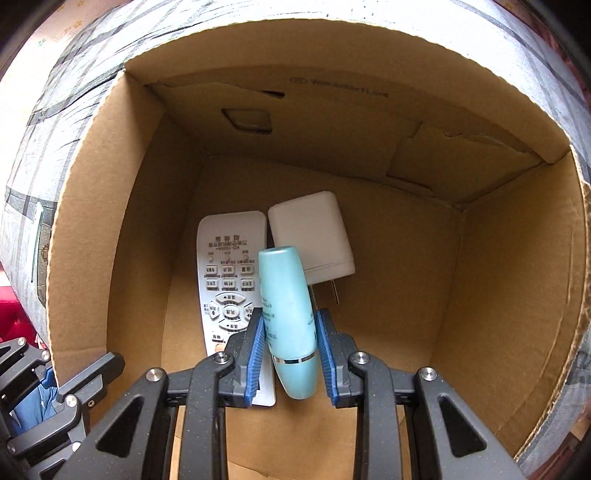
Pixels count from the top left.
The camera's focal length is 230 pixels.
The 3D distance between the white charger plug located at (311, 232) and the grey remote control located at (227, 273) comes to 5.6 cm.
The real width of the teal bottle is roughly 2.5 cm.
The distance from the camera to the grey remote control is 13.4 cm.
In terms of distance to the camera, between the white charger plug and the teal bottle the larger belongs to the white charger plug.
